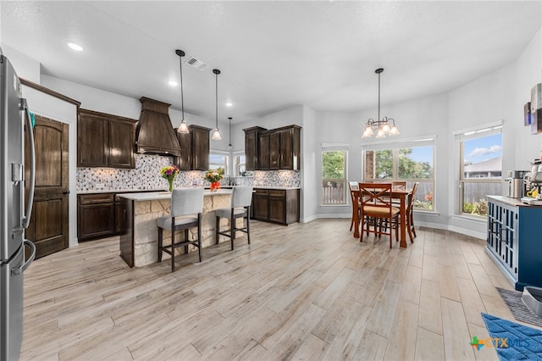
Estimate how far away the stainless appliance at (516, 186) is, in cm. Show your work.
Edges: (516, 170), (516, 198)
Physical size ≈ 37.5 cm
Size in the image = 198 - 170 = 28 px
Focal length ≈ 200 px
Distance = focal length * physical size / size in the image = 200 * 37.5 / 28 = 267.9 cm
